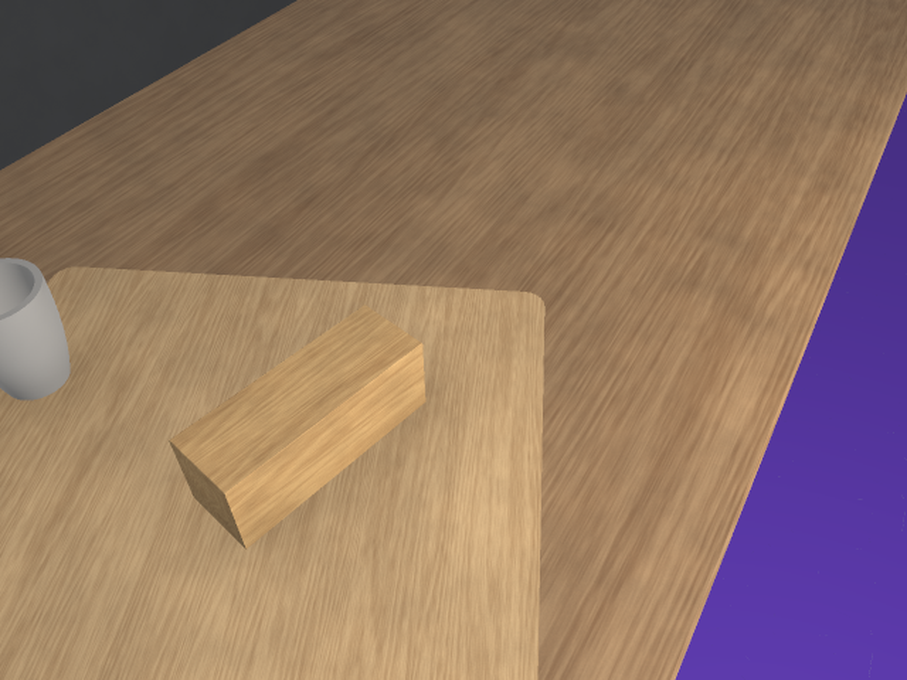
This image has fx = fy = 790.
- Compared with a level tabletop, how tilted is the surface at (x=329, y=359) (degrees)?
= 0
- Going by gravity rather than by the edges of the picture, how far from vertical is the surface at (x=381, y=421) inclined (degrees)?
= 0
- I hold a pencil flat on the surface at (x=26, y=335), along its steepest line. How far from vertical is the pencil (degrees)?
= 3
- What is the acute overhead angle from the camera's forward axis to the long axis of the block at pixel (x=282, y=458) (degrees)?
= 43
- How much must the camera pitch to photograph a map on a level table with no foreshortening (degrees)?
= 44
